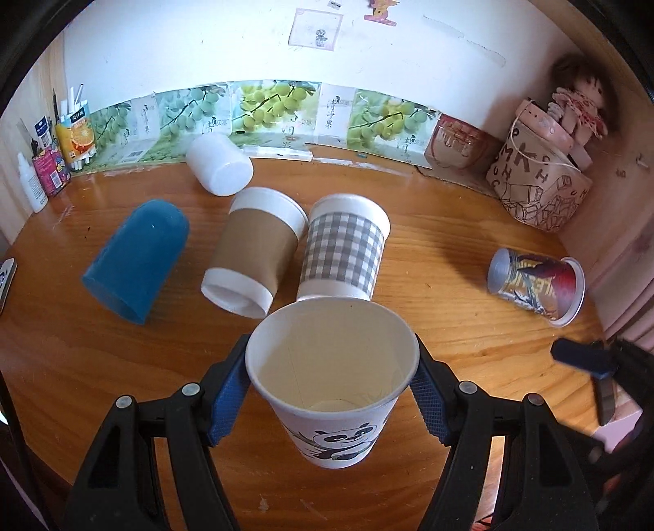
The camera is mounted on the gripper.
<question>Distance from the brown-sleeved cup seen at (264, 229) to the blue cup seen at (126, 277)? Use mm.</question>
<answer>111 mm.</answer>
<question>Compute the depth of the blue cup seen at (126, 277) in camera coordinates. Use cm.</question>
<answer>13.8 cm.</answer>
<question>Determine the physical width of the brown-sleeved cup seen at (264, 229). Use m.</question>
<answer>0.054 m.</answer>
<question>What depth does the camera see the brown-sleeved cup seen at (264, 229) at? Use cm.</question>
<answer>17.1 cm.</answer>
